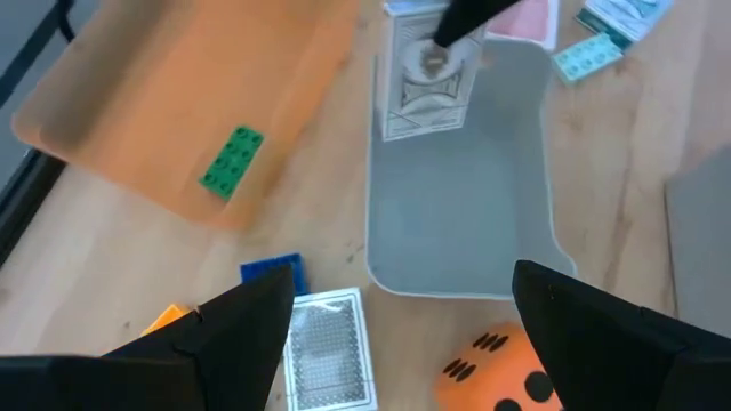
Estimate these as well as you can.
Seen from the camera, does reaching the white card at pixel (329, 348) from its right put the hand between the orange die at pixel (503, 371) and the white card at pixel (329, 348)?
yes

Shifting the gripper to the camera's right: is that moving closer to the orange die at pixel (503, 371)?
yes

